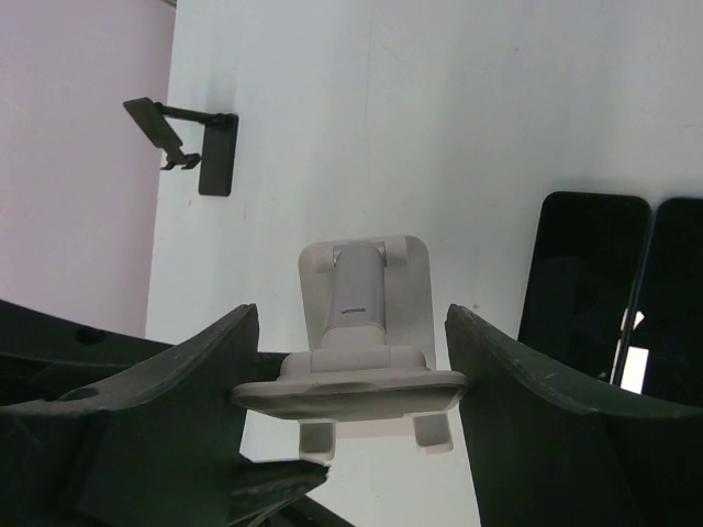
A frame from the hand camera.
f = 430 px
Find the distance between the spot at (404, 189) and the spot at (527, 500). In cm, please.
Approx. 35.7 centimeters
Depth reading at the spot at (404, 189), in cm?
Approx. 41.7 centimeters
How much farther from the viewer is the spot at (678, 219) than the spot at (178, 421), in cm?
Approx. 19.4 centimeters
